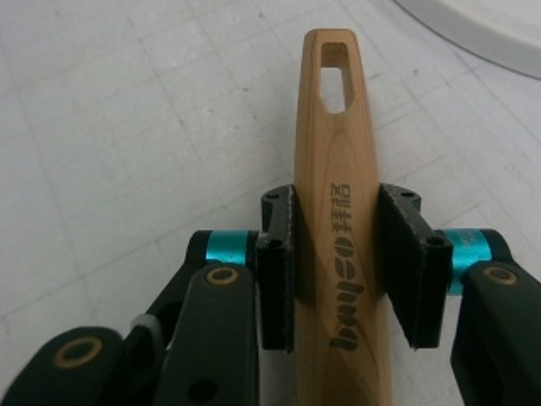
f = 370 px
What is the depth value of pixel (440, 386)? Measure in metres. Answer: 0.098 m
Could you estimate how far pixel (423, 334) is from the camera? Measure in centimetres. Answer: 6.8 cm
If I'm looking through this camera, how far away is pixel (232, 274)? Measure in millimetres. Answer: 69 mm
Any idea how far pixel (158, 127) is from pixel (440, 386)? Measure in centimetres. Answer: 12.1 cm
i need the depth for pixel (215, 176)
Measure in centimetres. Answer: 12.4 cm
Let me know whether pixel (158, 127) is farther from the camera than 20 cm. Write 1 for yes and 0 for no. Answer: 0
